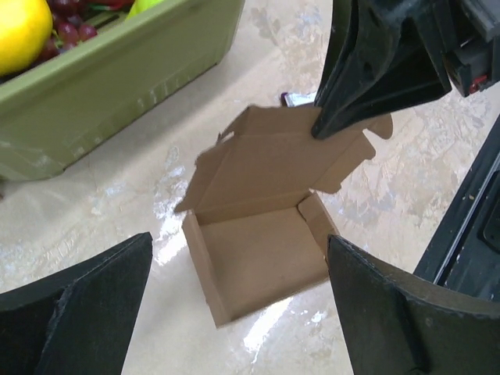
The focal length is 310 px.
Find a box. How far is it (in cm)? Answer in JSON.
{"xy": [258, 226], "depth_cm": 27.6}
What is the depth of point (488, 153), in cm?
48.5
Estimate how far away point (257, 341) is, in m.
0.33
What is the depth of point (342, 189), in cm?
40.6
